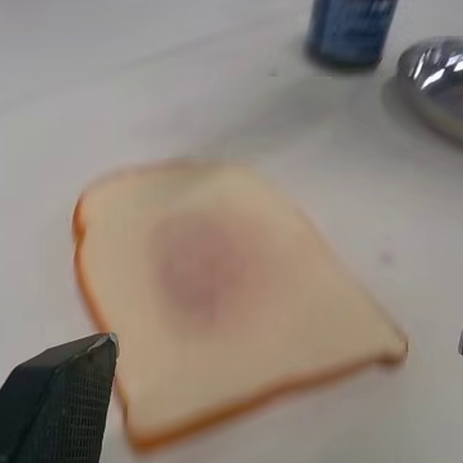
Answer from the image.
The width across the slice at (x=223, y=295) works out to 10.8 cm.
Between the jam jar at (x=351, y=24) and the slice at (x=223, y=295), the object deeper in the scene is the jam jar.
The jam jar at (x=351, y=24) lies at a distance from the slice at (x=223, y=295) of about 23.8 cm.
